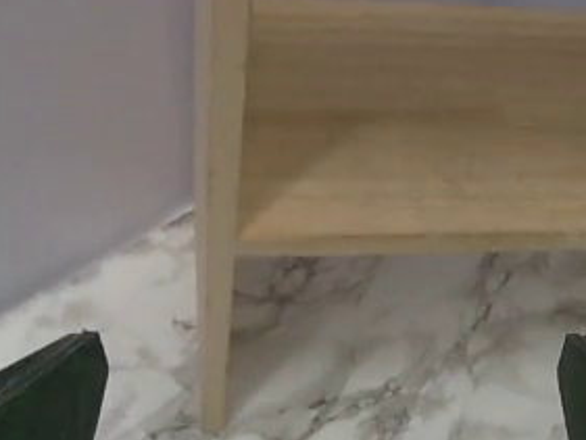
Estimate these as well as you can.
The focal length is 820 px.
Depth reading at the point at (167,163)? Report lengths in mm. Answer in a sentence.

That's 642 mm.

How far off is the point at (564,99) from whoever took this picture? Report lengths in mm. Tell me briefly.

Looks like 498 mm.

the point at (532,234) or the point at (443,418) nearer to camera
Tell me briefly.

The point at (532,234), by the look of it.

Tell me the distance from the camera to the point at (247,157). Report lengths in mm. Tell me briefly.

438 mm.

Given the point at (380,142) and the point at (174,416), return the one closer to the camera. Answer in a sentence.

The point at (380,142) is closer.

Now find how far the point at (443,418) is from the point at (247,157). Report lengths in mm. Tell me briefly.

About 269 mm.

